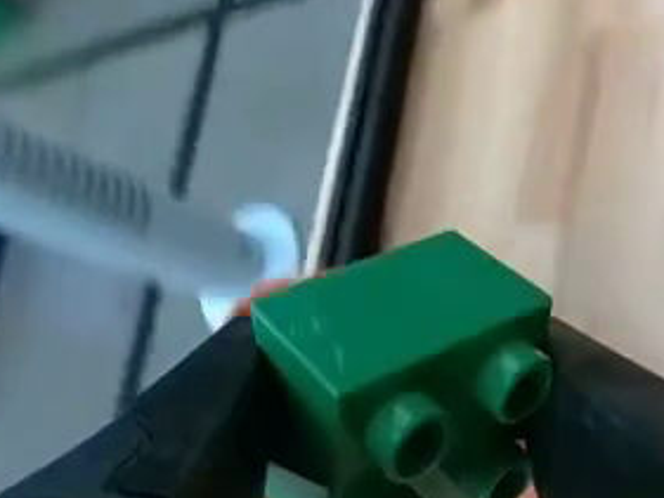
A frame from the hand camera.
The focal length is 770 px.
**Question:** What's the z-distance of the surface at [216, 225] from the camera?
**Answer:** Approx. 5.2 feet

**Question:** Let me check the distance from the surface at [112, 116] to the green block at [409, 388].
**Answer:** Approx. 8.0 feet

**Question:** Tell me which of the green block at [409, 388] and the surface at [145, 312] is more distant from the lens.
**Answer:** The surface at [145, 312]

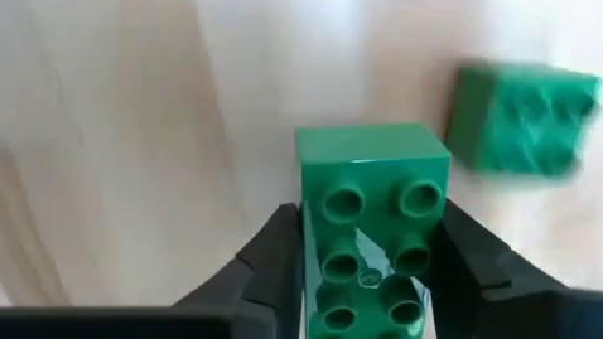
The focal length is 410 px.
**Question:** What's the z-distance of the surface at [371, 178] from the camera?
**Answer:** Approx. 0.3 feet

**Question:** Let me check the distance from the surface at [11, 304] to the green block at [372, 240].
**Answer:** Approx. 0.4 feet

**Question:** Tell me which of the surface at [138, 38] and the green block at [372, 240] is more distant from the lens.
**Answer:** The surface at [138, 38]

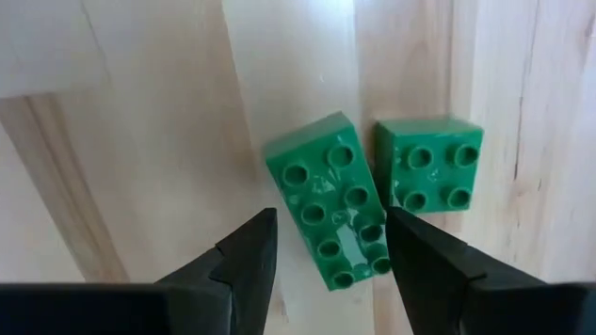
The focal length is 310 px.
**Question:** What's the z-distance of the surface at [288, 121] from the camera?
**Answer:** Approx. 0.4 feet

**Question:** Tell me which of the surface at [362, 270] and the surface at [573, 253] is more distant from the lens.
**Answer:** The surface at [573, 253]

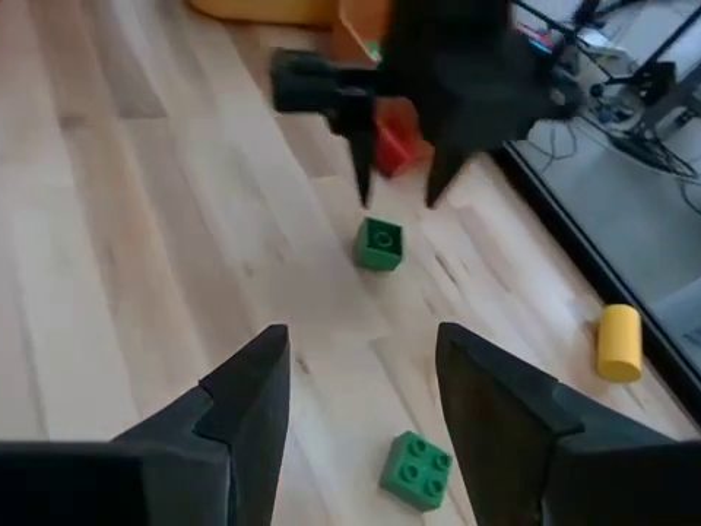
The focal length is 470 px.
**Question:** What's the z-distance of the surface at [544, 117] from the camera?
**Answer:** Approx. 0.9 feet

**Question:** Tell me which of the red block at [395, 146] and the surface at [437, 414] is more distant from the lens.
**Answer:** The red block at [395, 146]

